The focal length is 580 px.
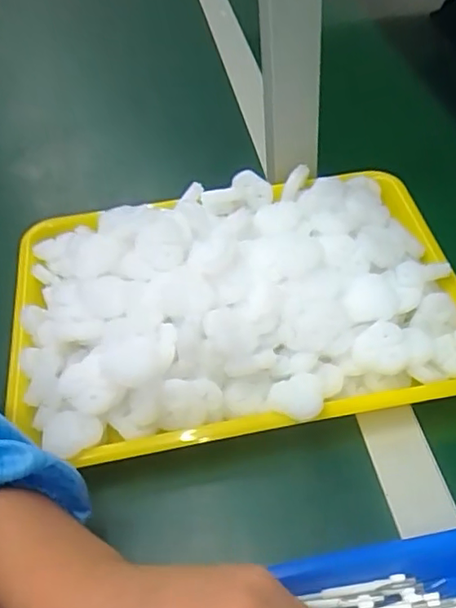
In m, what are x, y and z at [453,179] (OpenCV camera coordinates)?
(0.415, -0.227, 1.077)

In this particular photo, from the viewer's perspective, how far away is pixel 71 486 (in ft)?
1.042

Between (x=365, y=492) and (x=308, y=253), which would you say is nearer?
(x=365, y=492)

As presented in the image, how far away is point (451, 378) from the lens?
0.383m

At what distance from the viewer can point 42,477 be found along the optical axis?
30.9 centimetres

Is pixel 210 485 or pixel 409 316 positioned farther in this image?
pixel 409 316

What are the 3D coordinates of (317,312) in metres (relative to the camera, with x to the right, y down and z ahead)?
(0.060, 0.006, 0.389)

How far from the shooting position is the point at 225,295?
403 millimetres

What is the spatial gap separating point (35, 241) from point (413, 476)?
13.72 inches

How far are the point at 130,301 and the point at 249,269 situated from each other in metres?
0.085

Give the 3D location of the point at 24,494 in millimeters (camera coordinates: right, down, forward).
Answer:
(-103, 97, 295)

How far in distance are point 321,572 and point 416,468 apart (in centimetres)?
11.8

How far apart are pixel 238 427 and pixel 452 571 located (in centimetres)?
15.1

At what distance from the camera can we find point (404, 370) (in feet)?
1.235

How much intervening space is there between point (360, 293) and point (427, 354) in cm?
6.2

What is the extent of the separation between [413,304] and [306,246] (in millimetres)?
87

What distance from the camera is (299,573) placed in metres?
0.294

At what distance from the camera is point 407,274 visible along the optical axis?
41.4 centimetres

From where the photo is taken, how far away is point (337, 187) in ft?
1.552

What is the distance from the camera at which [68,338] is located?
41.1 cm

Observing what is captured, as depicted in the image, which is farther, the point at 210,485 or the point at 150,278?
the point at 150,278
